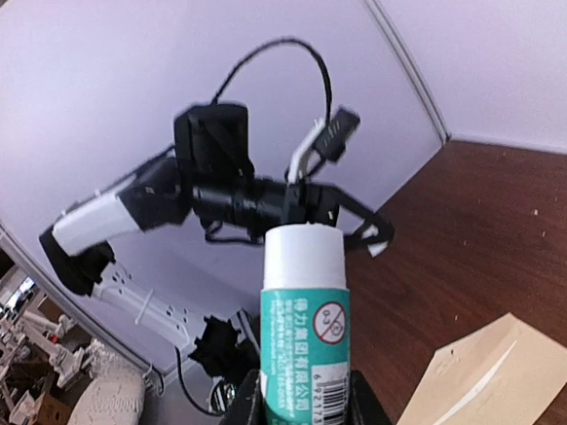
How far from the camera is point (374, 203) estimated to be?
0.829 meters

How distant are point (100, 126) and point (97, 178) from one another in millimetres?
105

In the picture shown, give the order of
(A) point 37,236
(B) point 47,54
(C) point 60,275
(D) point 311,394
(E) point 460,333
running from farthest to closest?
(A) point 37,236, (B) point 47,54, (C) point 60,275, (E) point 460,333, (D) point 311,394

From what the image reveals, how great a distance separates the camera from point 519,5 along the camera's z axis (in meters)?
0.392

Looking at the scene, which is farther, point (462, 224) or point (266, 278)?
point (462, 224)

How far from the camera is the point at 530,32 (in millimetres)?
412

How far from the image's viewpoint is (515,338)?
0.331m

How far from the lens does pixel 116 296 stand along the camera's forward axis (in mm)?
466

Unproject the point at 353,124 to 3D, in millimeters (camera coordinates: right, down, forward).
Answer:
(66, -84, 303)

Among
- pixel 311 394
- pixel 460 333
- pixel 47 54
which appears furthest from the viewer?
pixel 47 54

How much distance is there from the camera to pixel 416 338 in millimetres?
441

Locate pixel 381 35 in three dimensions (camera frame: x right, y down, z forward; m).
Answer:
(0.246, -0.454, 0.736)

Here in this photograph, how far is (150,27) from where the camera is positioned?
1.864 feet

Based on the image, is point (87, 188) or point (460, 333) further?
point (87, 188)

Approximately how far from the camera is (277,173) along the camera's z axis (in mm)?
729

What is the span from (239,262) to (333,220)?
473 mm

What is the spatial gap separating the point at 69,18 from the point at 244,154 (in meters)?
0.561

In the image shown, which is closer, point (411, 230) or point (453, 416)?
point (453, 416)

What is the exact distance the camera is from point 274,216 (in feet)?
1.039

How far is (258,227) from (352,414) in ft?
0.872

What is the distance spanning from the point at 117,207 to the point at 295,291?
0.340m

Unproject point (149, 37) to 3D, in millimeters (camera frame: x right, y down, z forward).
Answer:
(-277, -356, 573)

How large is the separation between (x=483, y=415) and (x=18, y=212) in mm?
883
